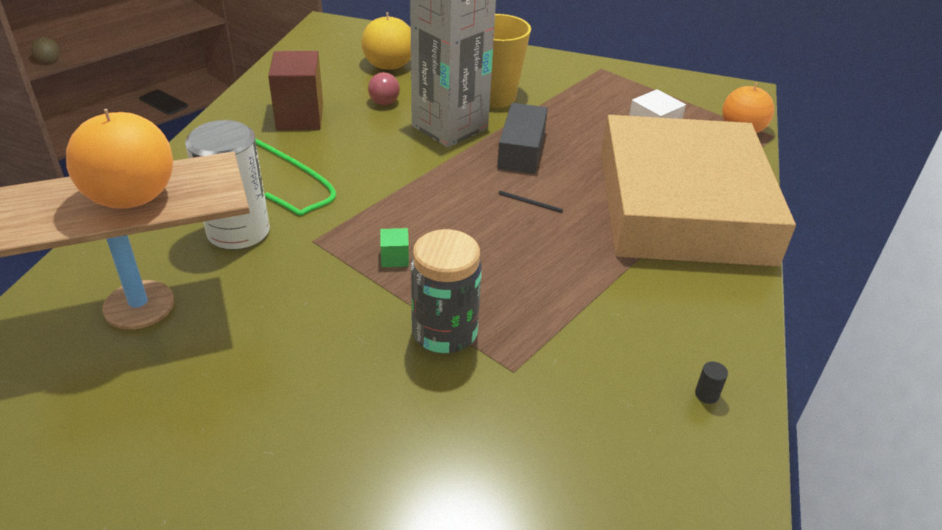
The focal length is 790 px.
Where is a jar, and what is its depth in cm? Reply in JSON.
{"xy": [445, 291], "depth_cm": 66.8}
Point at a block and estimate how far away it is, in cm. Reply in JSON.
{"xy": [296, 90], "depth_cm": 97.5}
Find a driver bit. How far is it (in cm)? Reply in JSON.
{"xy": [530, 202], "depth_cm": 90.6}
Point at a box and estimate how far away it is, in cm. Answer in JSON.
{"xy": [692, 192], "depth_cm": 83.9}
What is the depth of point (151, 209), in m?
0.67
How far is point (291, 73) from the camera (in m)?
0.96
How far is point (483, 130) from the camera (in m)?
1.03
